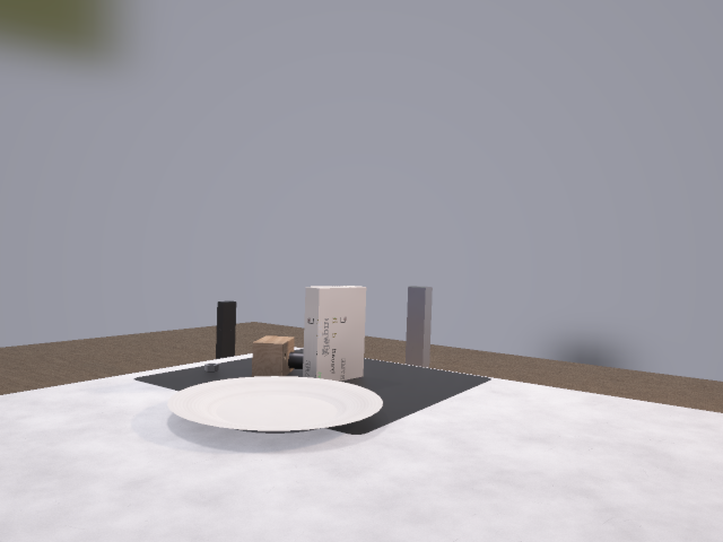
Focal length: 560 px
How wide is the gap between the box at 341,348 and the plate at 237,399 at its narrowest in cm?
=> 2.2
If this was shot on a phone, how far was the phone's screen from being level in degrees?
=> 89
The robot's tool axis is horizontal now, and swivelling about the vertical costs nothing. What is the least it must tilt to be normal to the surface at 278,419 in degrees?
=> 90
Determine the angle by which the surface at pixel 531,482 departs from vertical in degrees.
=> 90
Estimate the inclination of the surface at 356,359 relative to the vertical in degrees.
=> 0
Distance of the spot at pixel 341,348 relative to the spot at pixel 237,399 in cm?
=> 16.2
